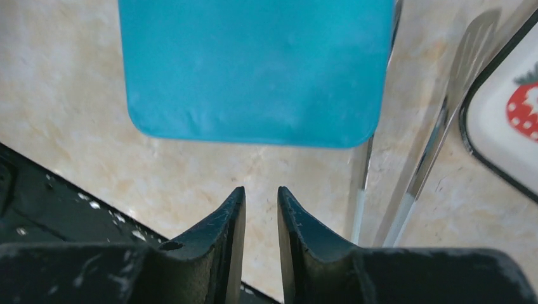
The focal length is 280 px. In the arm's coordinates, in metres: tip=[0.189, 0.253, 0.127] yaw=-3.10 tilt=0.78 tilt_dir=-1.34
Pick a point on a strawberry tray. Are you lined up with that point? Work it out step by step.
Strawberry tray: pixel (499, 109)
Going straight down, the gripper lands at: (285, 163)
Gap right in the picture ≈ 0.173 m
Gap up in the picture ≈ 0.051 m
Picture right, in the arm's axes = (cos(yaw), sin(yaw)) = (cos(-3.10), sin(-3.10)) = (-0.999, -0.042)
Picture up, in the arm's axes = (-sin(yaw), cos(yaw)) = (0.042, -0.999)
Move = gap right × picture right + gap up × picture up = 0.173 × (-0.999, -0.042) + 0.051 × (0.042, -0.999) = (-0.171, -0.058) m
Target = tip + move = (0.189, 0.253) + (-0.171, -0.058) = (0.018, 0.195) m
Length of the move = √((-0.171)² + (-0.058)²) = 0.181 m
Lined up (within 0.02 m)? 0.181 ≥ 0.02, so no
